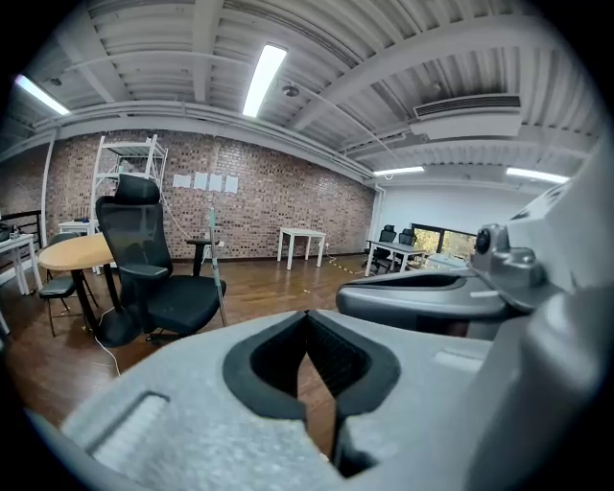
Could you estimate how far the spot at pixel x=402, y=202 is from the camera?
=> 414 cm
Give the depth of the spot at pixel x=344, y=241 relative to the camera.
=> 446 cm
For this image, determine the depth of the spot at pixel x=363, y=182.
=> 440 cm
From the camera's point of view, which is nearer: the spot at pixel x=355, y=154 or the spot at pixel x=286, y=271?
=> the spot at pixel x=286, y=271
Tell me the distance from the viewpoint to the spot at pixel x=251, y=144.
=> 247 cm
